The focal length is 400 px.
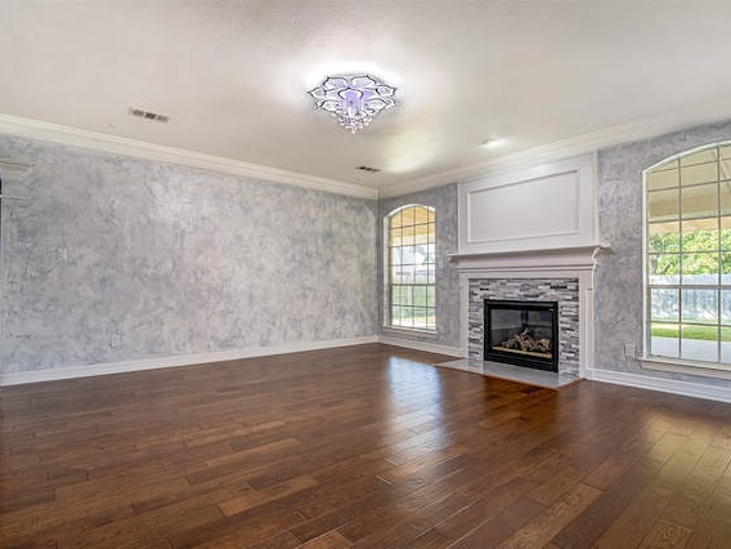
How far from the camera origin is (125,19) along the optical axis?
2.72 meters

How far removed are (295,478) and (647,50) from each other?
3.88 m

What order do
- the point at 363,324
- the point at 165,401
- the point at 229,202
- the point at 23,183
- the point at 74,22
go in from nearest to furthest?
the point at 74,22, the point at 165,401, the point at 23,183, the point at 229,202, the point at 363,324

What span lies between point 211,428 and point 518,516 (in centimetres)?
231

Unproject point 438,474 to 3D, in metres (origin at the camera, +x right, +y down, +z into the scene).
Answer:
(0.43, 1.18, 2.35)

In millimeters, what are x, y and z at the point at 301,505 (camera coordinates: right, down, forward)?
(-323, 1178, 2042)

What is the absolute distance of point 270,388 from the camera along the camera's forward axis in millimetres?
4334

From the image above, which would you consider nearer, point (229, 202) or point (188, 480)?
point (188, 480)

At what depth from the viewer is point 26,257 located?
4.56 metres

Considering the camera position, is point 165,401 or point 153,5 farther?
point 165,401

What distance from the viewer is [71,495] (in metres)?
2.17

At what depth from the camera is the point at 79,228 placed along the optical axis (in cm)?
487

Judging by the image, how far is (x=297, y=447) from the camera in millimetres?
2770

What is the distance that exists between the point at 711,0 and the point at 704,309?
2.99 m

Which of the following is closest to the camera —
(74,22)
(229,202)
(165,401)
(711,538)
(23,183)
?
(711,538)

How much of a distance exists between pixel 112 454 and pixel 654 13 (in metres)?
4.59

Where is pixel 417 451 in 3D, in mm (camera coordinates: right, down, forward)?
(352, 1188, 2671)

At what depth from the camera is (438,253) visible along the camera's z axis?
6.64 m

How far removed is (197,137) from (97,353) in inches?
115

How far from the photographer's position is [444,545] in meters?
1.71

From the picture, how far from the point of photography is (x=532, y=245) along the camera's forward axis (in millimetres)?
5358

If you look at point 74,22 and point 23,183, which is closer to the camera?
point 74,22

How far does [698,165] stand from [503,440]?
370 centimetres
